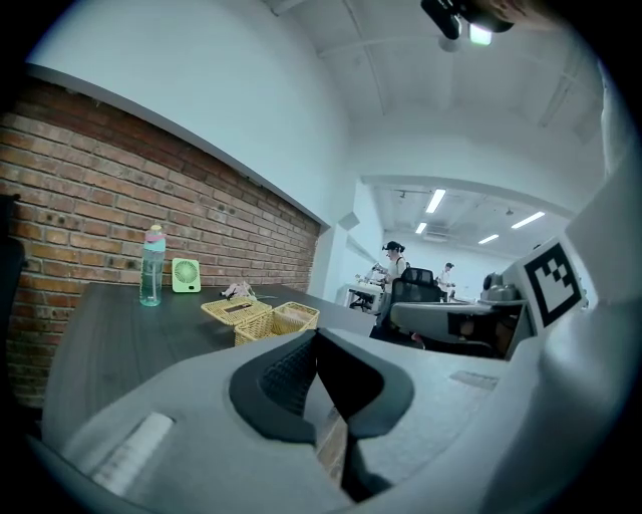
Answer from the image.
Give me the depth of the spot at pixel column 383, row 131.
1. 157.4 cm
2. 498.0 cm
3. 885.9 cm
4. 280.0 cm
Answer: 1
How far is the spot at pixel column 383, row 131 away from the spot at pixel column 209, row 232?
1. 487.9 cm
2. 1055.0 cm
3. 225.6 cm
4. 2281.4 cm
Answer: 3
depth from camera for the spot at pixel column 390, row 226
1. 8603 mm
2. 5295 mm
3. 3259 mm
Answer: 2
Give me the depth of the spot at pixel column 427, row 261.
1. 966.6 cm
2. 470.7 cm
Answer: 2
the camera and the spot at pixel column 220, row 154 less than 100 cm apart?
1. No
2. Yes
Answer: 2
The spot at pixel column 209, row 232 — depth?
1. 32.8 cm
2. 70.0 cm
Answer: 2
